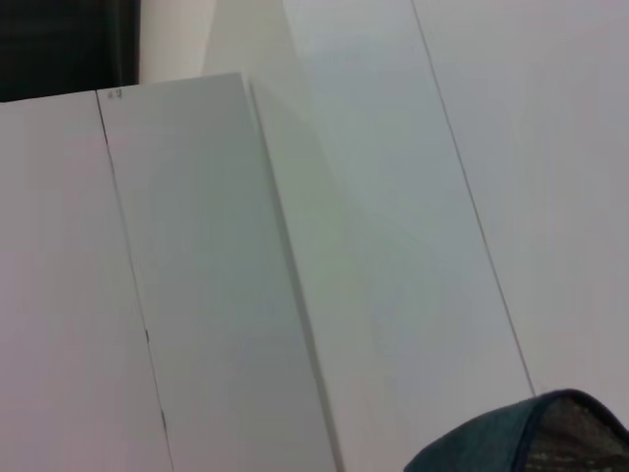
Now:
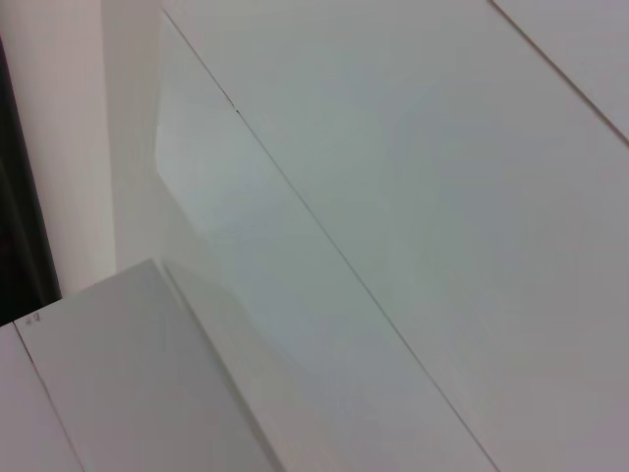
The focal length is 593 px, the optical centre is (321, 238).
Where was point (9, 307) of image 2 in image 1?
[87, 83]
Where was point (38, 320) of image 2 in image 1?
[120, 96]
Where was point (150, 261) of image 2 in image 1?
[239, 74]
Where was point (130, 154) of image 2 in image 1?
out of view
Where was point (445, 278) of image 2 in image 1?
[553, 168]
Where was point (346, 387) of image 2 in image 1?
[397, 249]
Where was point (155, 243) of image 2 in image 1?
[248, 57]
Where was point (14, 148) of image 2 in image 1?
out of view
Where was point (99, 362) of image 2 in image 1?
[166, 155]
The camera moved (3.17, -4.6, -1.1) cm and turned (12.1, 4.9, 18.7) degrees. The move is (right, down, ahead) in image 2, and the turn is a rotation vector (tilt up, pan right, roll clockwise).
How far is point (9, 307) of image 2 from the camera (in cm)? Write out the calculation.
In image 1: (87, 83)
Lens distortion: small
Corrected for the turn = (87, 83) rotated by (-12.1, -4.9, -18.7) degrees = (14, 298)
Disparity in y = 298 − 307 = -9 px, too small to triangulate
Estimated depth ≈ 417.8 cm
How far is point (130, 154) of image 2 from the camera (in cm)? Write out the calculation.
In image 1: out of view, so can't triangulate
Estimated depth ≈ 141.4 cm
